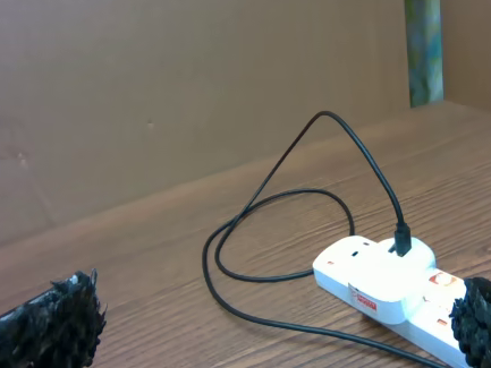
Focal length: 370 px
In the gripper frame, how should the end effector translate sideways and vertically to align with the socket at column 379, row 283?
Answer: Go 2.7 in to the right and 4.8 in down.
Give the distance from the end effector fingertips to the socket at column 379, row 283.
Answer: It's 7.7 in.
